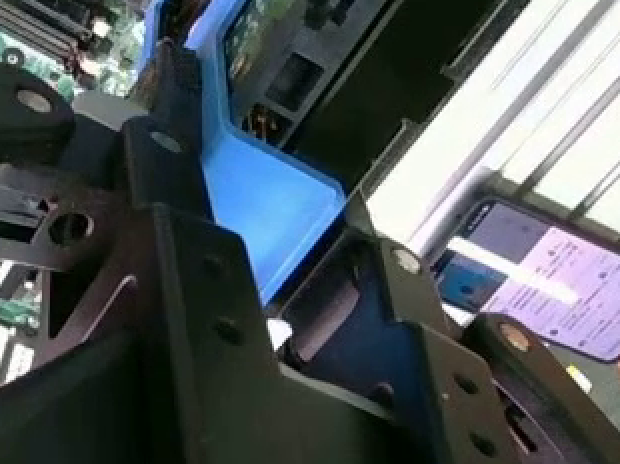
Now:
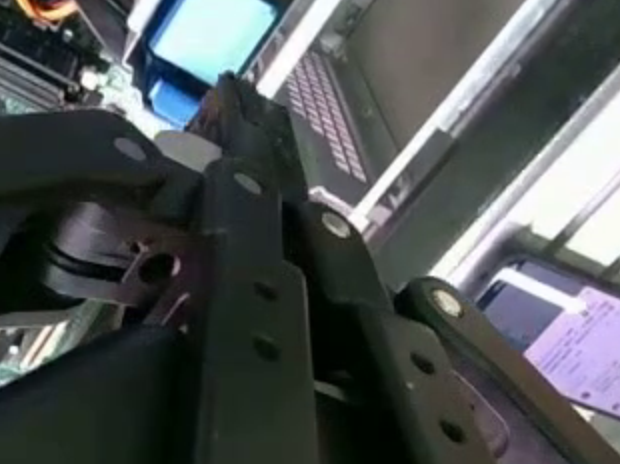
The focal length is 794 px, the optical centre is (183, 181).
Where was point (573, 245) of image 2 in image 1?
[540, 189]
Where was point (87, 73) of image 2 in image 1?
[98, 22]
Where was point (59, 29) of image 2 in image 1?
out of view
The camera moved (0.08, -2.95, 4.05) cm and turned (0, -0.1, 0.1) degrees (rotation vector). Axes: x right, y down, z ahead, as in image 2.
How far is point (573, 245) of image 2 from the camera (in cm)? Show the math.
Match in image 1: (540, 189)
Lens distortion: small
Corrected for the turn = (540, 189) rotated by (0, 0.1, -0.1) degrees = (542, 188)
Parallax in y = 188 − 245 = -57 px
Pixels from centre = 188 − 181 = 7 px
Depth = (focal length × move down − pixels from centre × move ahead) ÷ parallax = (794 × (-2.95) − 7 × 4.05) ÷ (-57) = (-2342.3 − 28.35) ÷ (-57) = -2370.65 ÷ (-57) = 41.6 cm
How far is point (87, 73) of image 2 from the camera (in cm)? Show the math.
Match in image 1: (98, 22)
Lens distortion: small
Corrected for the turn = (98, 22) rotated by (0, 0.1, -0.1) degrees = (99, 22)
Parallax in y = 22 − 73 = -51 px
Pixels from centre = 22 − 181 = -159 px
Depth = (focal length × move down − pixels from centre × move ahead) ÷ parallax = (794 × (-2.95) − (-159) × 4.05) ÷ (-51) = (-2342.3 − (-643.95)) ÷ (-51) = -1698.35 ÷ (-51) = 33.3 cm
